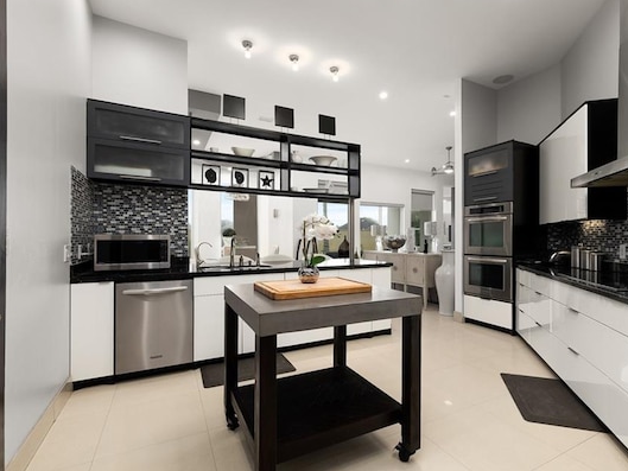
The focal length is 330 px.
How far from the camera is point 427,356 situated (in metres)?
3.09

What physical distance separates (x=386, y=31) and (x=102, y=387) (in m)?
4.13

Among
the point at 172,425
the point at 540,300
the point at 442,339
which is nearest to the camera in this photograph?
the point at 172,425

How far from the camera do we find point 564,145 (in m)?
3.04

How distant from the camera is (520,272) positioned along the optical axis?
11.4 feet

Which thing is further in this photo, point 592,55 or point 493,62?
point 493,62

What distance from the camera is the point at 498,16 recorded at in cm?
308

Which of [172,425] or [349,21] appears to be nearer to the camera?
[172,425]

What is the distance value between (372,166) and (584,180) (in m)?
6.50

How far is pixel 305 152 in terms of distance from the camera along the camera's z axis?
7.38 metres

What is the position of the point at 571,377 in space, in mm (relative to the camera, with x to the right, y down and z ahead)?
(1870, 1032, 2212)

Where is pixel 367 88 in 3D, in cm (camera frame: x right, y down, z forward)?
(78, -211, 468)

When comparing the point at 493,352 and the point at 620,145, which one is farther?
the point at 493,352

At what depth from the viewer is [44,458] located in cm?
182

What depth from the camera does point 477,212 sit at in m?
4.05

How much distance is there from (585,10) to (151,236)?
4.58 meters

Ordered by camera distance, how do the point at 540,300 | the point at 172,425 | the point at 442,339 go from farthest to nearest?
the point at 442,339
the point at 540,300
the point at 172,425

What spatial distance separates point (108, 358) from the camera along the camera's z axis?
106 inches

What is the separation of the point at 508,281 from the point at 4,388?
4.16 m

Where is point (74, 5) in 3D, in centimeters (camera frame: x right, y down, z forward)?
(-180, -175, 268)

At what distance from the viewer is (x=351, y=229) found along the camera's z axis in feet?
13.6

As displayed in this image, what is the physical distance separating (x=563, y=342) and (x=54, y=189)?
3.69 m

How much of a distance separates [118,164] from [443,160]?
7.46m
